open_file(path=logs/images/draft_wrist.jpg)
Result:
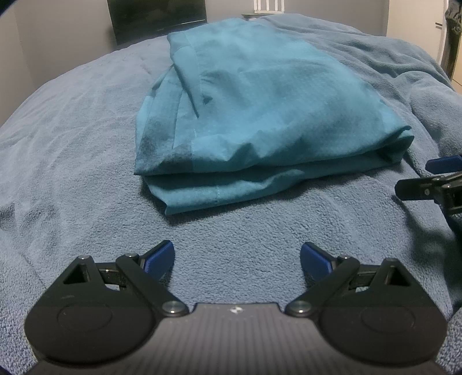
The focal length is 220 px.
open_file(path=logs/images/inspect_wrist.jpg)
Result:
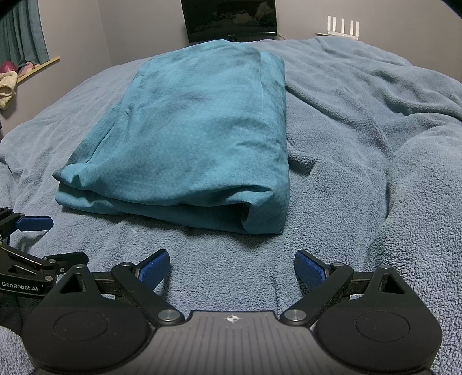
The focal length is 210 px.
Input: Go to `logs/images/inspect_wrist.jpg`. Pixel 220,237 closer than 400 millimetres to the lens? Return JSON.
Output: {"result": true}
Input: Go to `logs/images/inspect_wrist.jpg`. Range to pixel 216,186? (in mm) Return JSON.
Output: {"result_mm": 152}
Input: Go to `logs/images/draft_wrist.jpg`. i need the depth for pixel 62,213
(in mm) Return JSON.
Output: {"result_mm": 179}
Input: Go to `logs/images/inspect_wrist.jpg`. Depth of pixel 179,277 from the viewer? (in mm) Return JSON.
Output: {"result_mm": 163}
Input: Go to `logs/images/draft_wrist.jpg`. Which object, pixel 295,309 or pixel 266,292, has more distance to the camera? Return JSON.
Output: {"result": "pixel 266,292"}
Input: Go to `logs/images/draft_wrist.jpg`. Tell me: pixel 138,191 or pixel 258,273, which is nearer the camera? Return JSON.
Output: {"result": "pixel 258,273"}
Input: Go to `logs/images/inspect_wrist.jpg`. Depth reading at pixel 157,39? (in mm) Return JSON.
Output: {"result_mm": 1445}
